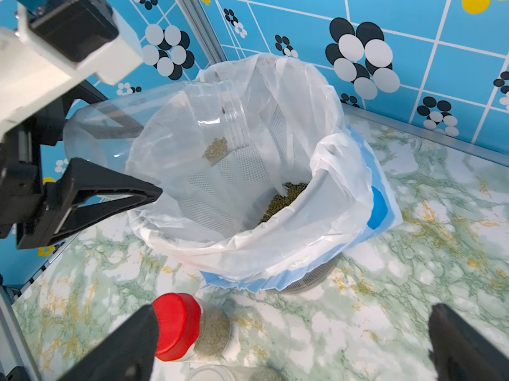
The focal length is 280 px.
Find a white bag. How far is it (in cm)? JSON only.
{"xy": [233, 194], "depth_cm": 46.0}
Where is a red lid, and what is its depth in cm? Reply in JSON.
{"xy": [177, 309], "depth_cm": 35.0}
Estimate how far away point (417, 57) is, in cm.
48.2
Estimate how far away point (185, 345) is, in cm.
34.7
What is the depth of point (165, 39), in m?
0.69
